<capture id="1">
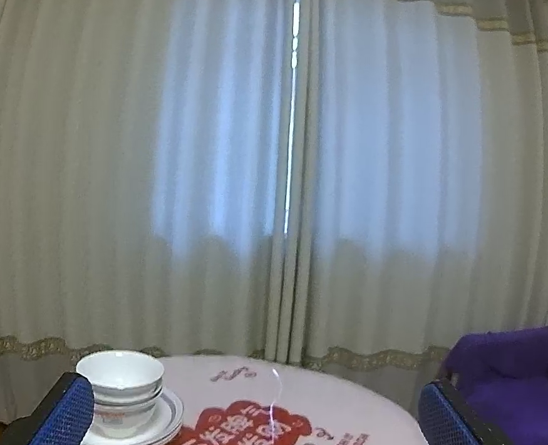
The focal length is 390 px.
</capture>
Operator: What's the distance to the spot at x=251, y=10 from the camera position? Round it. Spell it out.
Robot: one hundred thirty-five centimetres
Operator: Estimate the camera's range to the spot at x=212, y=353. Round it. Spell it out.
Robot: one hundred forty centimetres
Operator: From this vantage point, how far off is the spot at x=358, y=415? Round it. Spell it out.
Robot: fifty-six centimetres
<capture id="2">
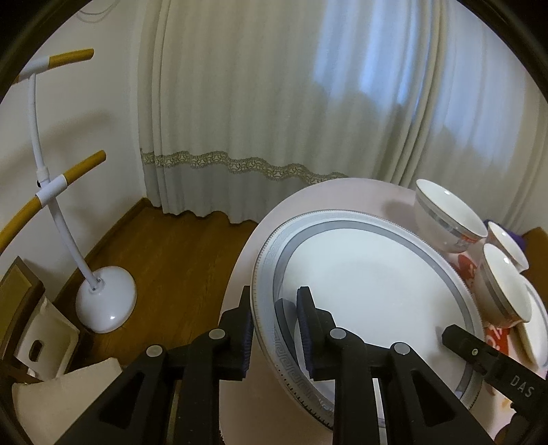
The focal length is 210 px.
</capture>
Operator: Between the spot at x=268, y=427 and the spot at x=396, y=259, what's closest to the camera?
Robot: the spot at x=268, y=427
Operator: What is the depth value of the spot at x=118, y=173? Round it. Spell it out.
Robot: one hundred one centimetres
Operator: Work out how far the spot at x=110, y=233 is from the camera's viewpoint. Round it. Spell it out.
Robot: one hundred twelve centimetres
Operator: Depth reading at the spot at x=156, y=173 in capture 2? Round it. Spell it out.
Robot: one hundred five centimetres
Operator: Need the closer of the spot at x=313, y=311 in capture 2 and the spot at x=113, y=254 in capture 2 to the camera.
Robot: the spot at x=313, y=311 in capture 2
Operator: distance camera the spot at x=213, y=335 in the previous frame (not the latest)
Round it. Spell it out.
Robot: one hundred forty centimetres
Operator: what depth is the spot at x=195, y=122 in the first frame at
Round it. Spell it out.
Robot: one hundred thirty-five centimetres
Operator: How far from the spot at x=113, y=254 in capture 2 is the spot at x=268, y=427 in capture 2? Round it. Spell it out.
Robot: one hundred thirty-nine centimetres
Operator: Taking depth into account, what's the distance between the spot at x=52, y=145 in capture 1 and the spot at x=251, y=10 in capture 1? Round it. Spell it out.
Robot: eighty-nine centimetres
